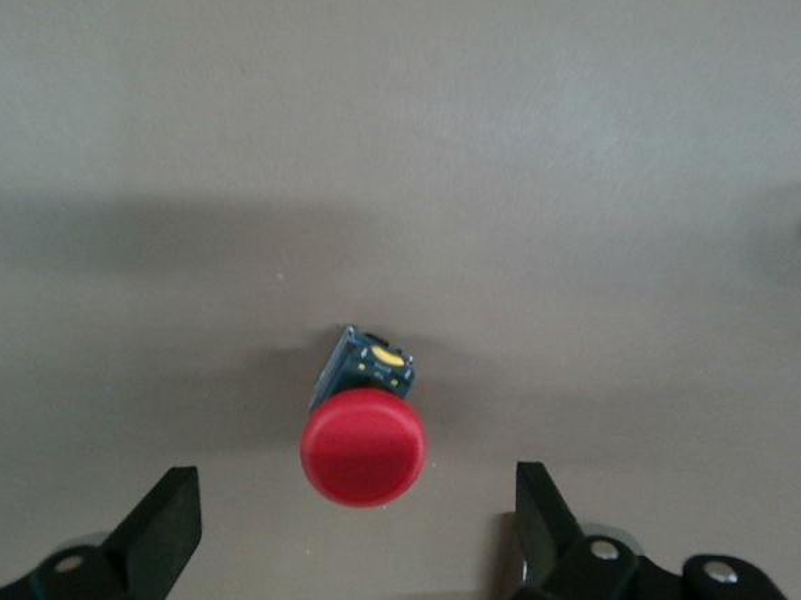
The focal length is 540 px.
1. What horizontal-and-vertical displacement aligns the gripper with the red button at [364, 441] (inches)?
Right by 0.1 inches and up by 0.5 inches.
2. How much more forward travel do the fingers need to be level with the yellow button at [382, 354] (inches)?
1.4 inches.
3. In the gripper's frame, what is the left/right and up/down move toward the yellow button at [382, 354] (inches)?
Right by 0.2 inches and up by 1.2 inches.
